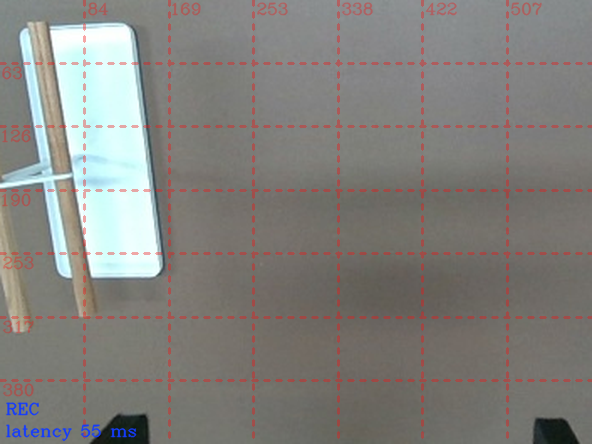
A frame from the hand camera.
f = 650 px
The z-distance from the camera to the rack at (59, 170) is 0.542 meters.
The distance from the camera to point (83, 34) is 0.611 meters.
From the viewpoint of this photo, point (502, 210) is 0.571 meters away.
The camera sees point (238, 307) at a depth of 0.657 meters.
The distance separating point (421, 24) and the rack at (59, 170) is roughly 0.320 meters.
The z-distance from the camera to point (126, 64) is 0.610 meters.
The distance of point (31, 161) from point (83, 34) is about 0.138 meters.
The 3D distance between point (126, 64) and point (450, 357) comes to 0.409 meters.
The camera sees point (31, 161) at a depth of 0.663 meters.
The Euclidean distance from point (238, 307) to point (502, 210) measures 0.272 meters.
